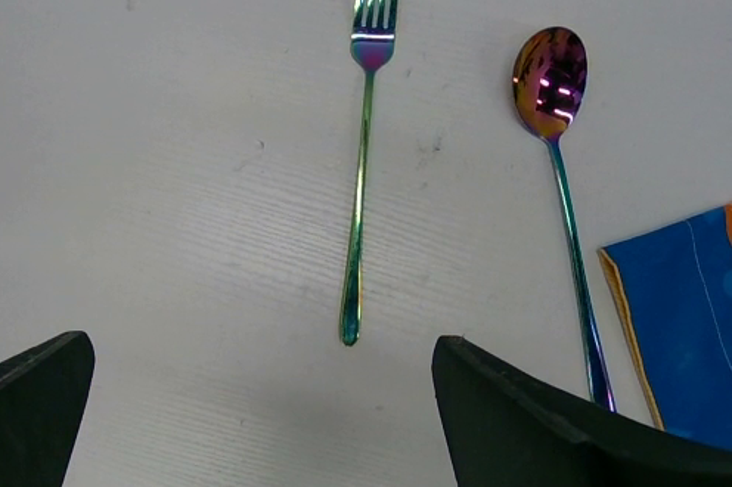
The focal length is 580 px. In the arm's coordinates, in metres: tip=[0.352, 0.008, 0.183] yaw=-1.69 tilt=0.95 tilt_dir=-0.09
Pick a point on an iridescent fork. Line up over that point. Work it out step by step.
Iridescent fork: at (365, 139)
Where the gripper would land: (286, 333)
Offset right in the image ≈ 0.042 m
Offset up in the image ≈ 0.106 m
Image right, in the arm's axes = (cos(yaw), sin(yaw)) = (cos(-1.69), sin(-1.69)) = (-0.119, -0.993)
Image up, in the arm's axes = (-sin(yaw), cos(yaw)) = (0.993, -0.119)
Move = offset right × image right + offset up × image up = 0.042 × (-0.119, -0.993) + 0.106 × (0.993, -0.119) = (0.100, -0.054) m
New position = tip + move = (0.352, 0.008) + (0.100, -0.054) = (0.452, -0.046) m
Distance to move = √(0.100² + (-0.054)²) = 0.114 m
Already lined up (within 0.02 m)? 0.114 ≥ 0.02, so no
